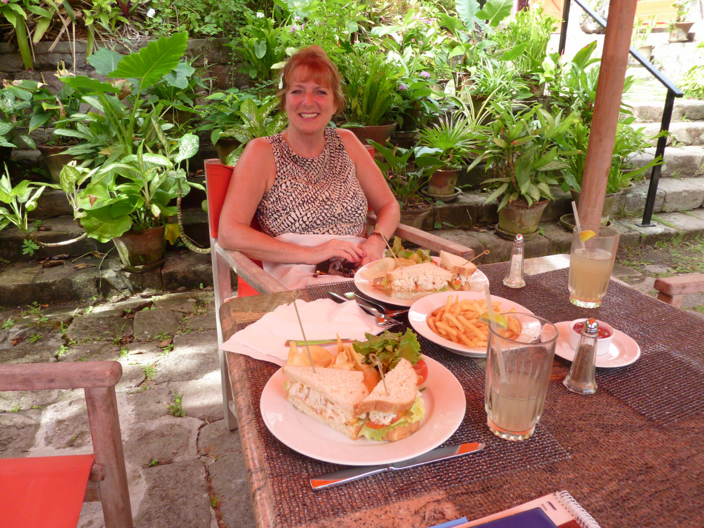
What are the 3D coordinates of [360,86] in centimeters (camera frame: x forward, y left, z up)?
(384, -6, 132)

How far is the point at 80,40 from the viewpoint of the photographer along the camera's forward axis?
13.5 feet

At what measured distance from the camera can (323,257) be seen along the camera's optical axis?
192 cm

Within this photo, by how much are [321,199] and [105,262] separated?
1.94m

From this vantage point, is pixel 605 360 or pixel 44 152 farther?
pixel 44 152

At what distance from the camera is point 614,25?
1.86 m

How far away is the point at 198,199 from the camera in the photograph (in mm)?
3854

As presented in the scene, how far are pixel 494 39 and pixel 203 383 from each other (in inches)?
167

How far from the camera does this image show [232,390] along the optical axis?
2.95ft

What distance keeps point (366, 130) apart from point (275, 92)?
0.83m

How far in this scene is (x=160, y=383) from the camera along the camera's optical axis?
2.40m

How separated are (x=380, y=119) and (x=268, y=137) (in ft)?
7.31

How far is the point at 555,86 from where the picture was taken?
472 centimetres

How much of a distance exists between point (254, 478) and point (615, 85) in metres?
1.91

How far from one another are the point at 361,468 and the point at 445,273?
67 centimetres

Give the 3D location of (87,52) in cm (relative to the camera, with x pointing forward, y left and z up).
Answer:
(400, 205, 164)

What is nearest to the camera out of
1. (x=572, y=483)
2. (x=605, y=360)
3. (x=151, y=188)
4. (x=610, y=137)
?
(x=572, y=483)

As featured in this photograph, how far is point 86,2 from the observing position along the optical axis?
13.5ft

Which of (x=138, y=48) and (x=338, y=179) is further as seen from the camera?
(x=138, y=48)

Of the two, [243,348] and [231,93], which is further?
[231,93]

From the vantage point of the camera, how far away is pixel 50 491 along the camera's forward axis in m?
1.02

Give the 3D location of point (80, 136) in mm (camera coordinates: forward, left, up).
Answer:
(3273, 1723, 812)

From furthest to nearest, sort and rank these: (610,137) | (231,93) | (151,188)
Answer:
(231,93), (151,188), (610,137)
